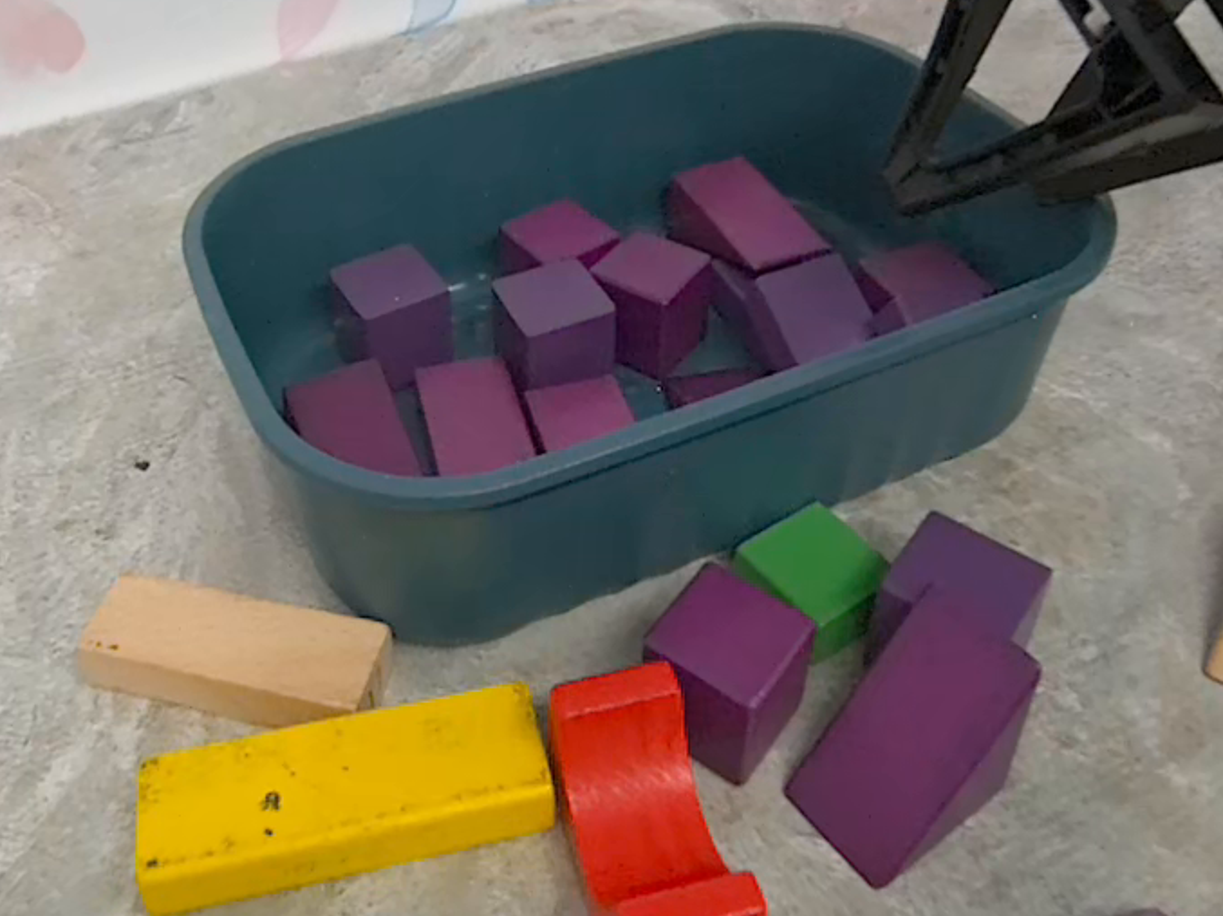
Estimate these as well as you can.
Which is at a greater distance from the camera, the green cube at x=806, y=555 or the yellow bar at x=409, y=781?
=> the green cube
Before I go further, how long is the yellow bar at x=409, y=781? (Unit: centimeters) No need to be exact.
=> 9 centimeters
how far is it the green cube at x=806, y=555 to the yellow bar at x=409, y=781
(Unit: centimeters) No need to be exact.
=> 11 centimeters
